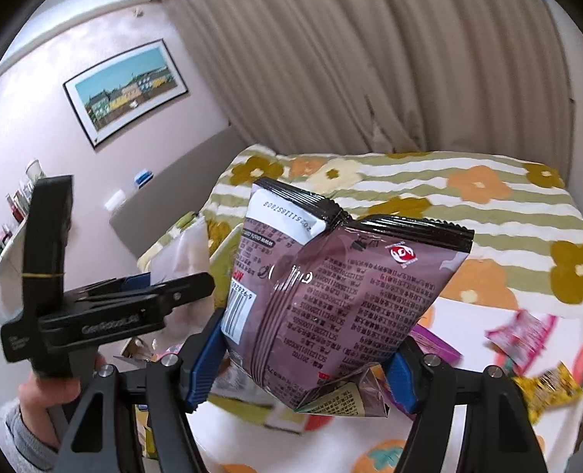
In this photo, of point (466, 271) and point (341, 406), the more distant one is point (466, 271).
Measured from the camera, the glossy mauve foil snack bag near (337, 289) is eight centimetres away.
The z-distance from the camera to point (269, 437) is twenty-four centimetres.
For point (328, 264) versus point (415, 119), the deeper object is point (415, 119).
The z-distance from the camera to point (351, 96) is one hundred four centimetres.
